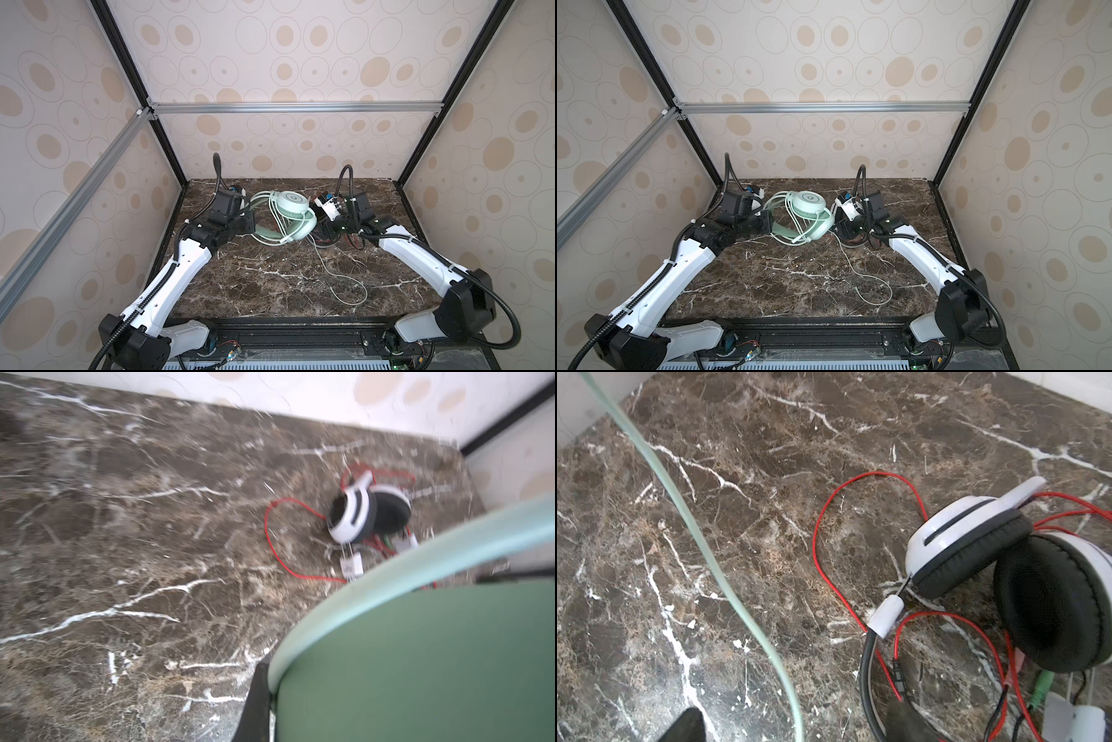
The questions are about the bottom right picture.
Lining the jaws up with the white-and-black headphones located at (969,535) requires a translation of 13.2 cm to the right and 0.6 cm up.
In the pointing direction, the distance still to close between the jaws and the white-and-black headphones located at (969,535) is 13.2 cm.
